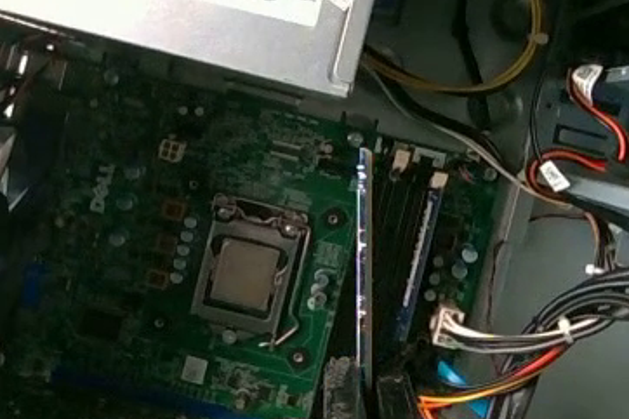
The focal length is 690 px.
Query: What does the CPU socket at column 259, row 240 measure across (centimeters)?
Result: 4.8 cm
Query: Estimate the distance between the camera and the CPU socket at column 259, row 240. In centimeters, please.
Result: 35.6 cm
